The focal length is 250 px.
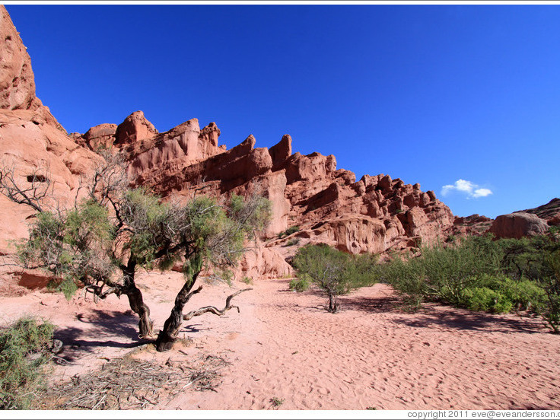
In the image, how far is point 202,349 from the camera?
6503 mm

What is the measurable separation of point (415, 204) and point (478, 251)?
47.2m

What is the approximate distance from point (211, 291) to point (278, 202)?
912 inches

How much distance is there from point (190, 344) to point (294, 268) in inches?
870

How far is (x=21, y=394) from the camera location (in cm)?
341

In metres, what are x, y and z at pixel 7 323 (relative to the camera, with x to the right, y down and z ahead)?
(-5.17, 2.16, 4.65)

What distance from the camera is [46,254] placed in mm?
4885

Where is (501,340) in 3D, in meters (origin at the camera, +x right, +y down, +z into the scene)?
(5.83, 3.44, 6.95)

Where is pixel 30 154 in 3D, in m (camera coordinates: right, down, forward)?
(-9.26, -2.09, 9.10)

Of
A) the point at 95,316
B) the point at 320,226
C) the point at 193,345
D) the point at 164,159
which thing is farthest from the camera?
the point at 164,159

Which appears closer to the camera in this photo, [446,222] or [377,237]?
[377,237]

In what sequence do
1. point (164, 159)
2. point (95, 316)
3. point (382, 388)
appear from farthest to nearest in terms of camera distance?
point (164, 159) → point (95, 316) → point (382, 388)

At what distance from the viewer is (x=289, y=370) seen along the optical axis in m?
5.28

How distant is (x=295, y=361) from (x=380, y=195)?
176 ft

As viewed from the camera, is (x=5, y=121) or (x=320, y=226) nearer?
(x=5, y=121)

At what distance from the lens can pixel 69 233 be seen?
506 centimetres

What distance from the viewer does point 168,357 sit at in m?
5.84

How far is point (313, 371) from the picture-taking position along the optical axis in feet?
17.0

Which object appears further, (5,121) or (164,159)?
(164,159)

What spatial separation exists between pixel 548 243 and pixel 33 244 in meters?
19.0

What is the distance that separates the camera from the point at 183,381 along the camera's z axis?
4677 mm

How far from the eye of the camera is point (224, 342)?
7134mm

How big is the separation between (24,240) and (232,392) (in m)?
5.04
